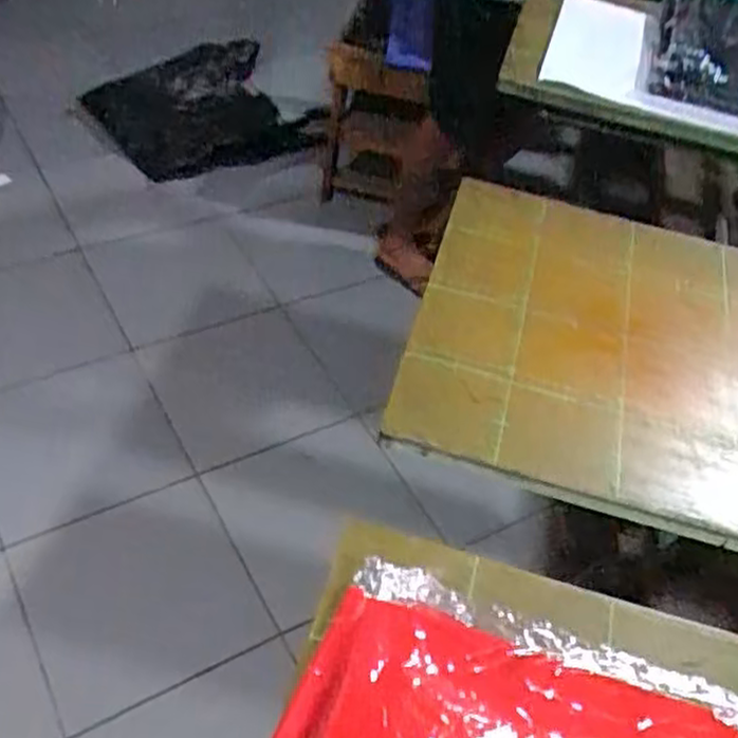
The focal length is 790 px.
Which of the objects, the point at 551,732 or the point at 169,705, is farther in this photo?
the point at 169,705

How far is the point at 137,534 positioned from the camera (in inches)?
64.46

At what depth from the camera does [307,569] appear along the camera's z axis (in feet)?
5.241

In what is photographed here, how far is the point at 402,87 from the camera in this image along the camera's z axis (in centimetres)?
190.8

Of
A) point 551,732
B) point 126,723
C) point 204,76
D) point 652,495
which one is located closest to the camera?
point 551,732

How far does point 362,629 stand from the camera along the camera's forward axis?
19.44 inches

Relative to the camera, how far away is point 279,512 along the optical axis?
1691mm

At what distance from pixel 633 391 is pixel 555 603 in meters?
0.219

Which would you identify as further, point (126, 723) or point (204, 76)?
point (204, 76)

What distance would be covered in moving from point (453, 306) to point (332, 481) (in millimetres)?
1009

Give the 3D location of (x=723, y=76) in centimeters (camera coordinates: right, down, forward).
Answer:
(49.2, -40.5, 111.5)

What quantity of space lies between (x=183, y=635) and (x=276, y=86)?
1.639 metres

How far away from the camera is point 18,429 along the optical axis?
1.812 m

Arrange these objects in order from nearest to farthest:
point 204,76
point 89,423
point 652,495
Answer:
point 652,495
point 89,423
point 204,76

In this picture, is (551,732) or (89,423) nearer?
(551,732)

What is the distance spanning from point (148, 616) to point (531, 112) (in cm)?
115.1

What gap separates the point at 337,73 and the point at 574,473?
5.339 feet

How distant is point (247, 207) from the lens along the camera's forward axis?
7.929 feet

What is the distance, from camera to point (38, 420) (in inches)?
72.03

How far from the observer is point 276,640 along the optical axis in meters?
1.503

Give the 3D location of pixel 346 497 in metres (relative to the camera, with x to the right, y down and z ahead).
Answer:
(-0.050, 0.280, 1.701)

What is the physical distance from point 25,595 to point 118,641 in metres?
0.195

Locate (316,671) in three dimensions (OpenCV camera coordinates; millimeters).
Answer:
(-33, 188, 483)
